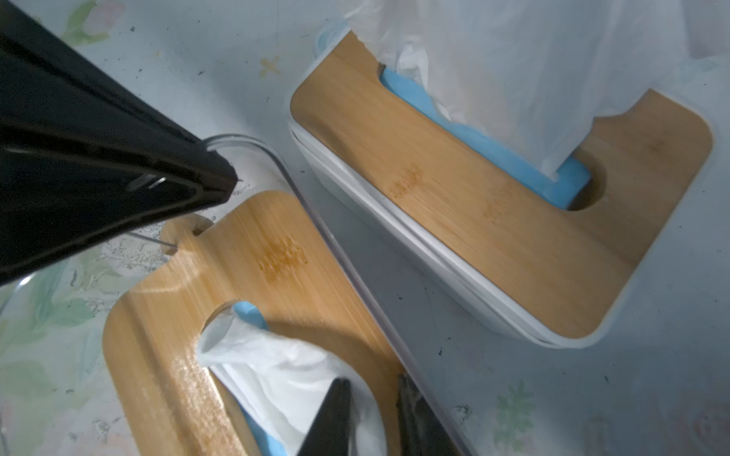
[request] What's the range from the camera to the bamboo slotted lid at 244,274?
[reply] Depth: 12.4 centimetres.
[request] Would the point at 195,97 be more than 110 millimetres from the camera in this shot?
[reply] yes
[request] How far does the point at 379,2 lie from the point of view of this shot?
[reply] About 8.6 centimetres.
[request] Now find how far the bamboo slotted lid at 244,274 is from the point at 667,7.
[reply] Around 17.4 centimetres, point to point.
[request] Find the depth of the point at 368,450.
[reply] Maybe 9.3 centimetres.
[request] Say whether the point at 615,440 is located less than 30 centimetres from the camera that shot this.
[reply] yes
